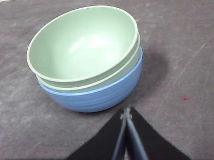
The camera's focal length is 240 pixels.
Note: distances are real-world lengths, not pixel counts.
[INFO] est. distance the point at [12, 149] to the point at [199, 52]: 29 centimeters
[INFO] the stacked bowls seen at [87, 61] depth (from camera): 38 centimeters
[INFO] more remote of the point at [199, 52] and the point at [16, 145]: the point at [199, 52]
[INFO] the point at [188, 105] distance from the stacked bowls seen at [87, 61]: 17 centimeters
